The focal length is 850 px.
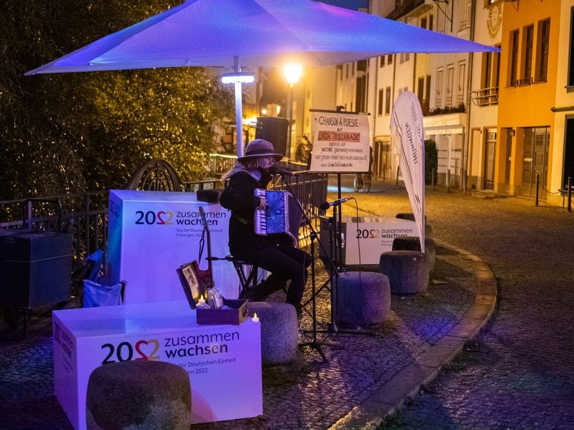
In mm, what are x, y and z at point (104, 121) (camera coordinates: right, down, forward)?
(-2604, -1340, 11973)

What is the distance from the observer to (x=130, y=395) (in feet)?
13.3

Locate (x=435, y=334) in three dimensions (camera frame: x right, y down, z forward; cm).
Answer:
(130, 105, 744)

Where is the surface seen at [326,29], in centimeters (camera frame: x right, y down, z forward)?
(32, -154, 700)

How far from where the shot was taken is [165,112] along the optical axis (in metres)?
13.0

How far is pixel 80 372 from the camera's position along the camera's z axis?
4.50m

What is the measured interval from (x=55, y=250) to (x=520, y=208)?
66.3ft

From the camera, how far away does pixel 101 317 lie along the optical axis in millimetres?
5040

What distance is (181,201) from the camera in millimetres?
7239

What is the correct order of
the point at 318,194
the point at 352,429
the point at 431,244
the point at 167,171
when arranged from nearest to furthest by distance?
the point at 352,429, the point at 167,171, the point at 431,244, the point at 318,194

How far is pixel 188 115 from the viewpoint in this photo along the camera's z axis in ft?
43.9

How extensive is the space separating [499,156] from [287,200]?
2769cm

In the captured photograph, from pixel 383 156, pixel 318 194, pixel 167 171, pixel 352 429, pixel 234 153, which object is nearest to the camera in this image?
pixel 352 429

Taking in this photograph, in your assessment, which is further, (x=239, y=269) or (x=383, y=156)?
(x=383, y=156)

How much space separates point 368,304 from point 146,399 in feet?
12.2

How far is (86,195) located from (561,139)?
22.2 metres

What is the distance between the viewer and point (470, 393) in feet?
19.1

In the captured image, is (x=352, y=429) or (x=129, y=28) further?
(x=129, y=28)

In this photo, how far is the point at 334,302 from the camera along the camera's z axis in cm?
749

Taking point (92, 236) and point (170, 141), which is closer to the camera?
point (92, 236)

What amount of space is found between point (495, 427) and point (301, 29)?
3498 millimetres

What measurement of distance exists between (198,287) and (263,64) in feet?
14.4

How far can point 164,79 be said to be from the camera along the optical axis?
12951mm
